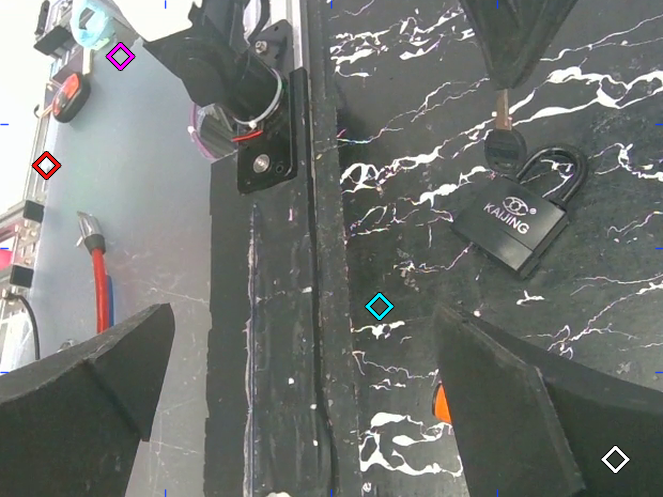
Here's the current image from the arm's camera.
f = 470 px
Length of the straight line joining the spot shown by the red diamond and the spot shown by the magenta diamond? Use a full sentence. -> The estimated distance from the spot shown by the magenta diamond to the spot shown by the red diamond is 22.3 centimetres.
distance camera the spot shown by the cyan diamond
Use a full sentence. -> The spot shown by the cyan diamond appears at a camera distance of 35.7 centimetres.
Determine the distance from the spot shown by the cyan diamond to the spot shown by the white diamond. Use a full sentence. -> The Euclidean distance from the spot shown by the cyan diamond to the spot shown by the white diamond measures 29.5 centimetres.
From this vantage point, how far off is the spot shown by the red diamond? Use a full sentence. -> The range from the camera to the spot shown by the red diamond is 75.4 centimetres.
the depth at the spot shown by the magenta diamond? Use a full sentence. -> The camera sees the spot shown by the magenta diamond at a depth of 71.3 centimetres.
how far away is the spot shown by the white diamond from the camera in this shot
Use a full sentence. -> The spot shown by the white diamond lies at roughly 6.3 centimetres from the camera.
